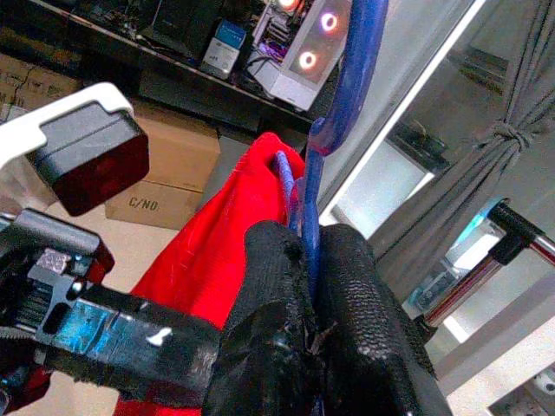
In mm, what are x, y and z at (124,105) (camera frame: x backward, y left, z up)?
(-138, 61, 39)

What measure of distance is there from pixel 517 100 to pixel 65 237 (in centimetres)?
114.6

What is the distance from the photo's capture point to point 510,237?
0.40 metres

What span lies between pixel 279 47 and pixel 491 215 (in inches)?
46.27

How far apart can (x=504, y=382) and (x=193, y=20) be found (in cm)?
121.6

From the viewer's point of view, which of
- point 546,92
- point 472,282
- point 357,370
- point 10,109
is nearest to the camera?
point 357,370

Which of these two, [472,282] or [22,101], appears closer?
[472,282]

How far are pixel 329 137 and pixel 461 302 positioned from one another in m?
0.46

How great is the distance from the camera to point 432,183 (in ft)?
3.78

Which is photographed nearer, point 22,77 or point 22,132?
point 22,132

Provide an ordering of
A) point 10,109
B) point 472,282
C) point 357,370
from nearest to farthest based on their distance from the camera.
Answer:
point 357,370 → point 472,282 → point 10,109

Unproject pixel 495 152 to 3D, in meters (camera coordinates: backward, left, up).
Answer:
(-1.016, -0.646, 0.146)

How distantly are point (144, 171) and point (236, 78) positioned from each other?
1131mm

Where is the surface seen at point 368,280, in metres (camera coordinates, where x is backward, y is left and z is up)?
(-0.068, -0.018, -0.016)

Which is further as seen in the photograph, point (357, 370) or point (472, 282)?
point (472, 282)

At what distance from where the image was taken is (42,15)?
0.86m

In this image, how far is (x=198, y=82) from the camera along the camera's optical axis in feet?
3.59

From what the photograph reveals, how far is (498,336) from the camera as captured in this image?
100.6 centimetres

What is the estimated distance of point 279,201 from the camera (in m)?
0.14

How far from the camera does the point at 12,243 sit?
0.362 ft

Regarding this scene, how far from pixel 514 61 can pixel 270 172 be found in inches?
42.54

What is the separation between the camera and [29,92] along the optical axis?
1142mm

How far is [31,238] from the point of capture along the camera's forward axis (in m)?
0.12
